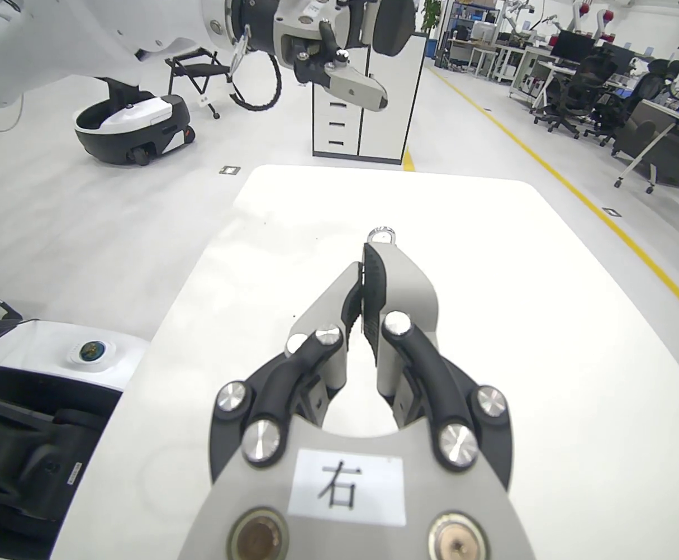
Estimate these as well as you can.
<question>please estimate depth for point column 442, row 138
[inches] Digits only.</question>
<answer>108.6</answer>
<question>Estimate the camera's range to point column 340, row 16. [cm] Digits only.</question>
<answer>20.5</answer>
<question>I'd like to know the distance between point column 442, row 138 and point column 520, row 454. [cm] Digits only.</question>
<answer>322.8</answer>
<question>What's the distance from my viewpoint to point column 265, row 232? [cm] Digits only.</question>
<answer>41.3</answer>
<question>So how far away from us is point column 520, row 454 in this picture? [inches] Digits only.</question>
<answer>8.5</answer>
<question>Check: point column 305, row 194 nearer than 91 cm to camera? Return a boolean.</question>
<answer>True</answer>
